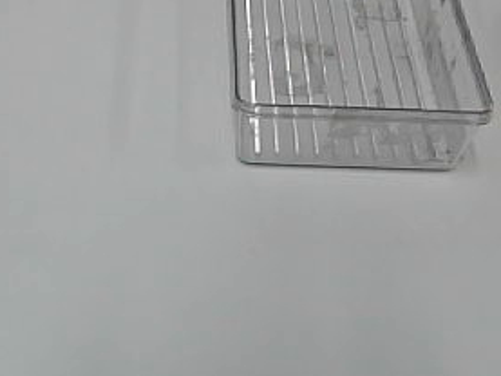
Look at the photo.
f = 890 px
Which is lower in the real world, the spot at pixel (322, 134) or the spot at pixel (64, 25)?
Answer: The spot at pixel (64, 25) is lower.
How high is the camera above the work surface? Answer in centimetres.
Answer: The camera is at 36 centimetres.
